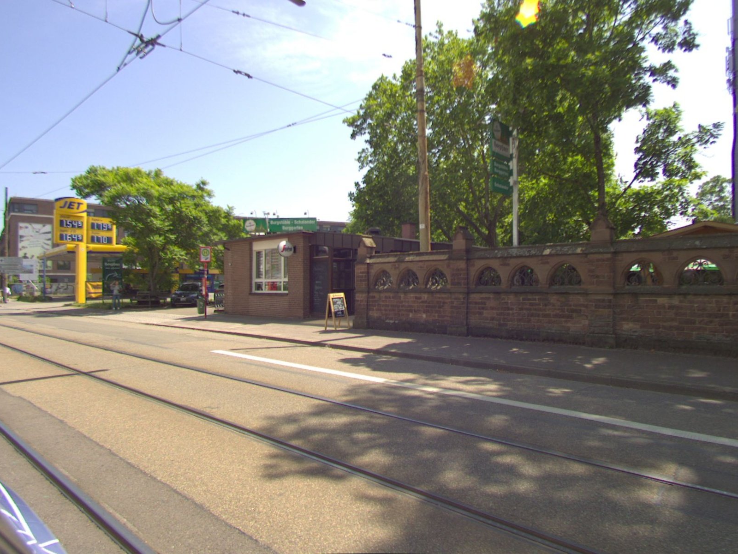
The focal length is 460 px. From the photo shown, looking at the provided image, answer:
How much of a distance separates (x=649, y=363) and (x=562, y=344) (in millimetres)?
1878

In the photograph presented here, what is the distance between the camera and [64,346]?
13456mm

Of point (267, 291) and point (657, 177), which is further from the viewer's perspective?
point (267, 291)

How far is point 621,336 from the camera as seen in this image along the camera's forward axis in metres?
9.61

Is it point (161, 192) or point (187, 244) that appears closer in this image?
point (187, 244)

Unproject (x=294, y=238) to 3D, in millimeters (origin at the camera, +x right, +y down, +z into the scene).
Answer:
(-2900, -1438, 18003)

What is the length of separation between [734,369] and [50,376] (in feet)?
39.7

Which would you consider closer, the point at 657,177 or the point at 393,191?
the point at 657,177

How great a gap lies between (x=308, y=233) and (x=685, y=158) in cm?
1369

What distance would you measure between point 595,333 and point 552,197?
5113 mm

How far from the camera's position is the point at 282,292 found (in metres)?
19.4

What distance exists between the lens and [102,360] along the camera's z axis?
10427 mm

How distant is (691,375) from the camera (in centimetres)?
767

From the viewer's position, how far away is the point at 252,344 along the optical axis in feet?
45.3

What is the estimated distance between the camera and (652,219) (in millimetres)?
13539

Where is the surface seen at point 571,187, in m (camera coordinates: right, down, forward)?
(5.48, -2.35, 12.39)

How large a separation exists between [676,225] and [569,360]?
19.4 feet

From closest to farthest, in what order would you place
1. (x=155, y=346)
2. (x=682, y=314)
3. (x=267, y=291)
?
(x=682, y=314), (x=155, y=346), (x=267, y=291)

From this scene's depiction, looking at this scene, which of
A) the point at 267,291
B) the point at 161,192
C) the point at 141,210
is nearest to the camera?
the point at 267,291

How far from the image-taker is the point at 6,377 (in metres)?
8.28

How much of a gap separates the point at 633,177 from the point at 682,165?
4.13 feet

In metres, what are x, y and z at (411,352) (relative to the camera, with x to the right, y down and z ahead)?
(1.00, 1.72, 10.90)

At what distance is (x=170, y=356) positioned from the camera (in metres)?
11.1
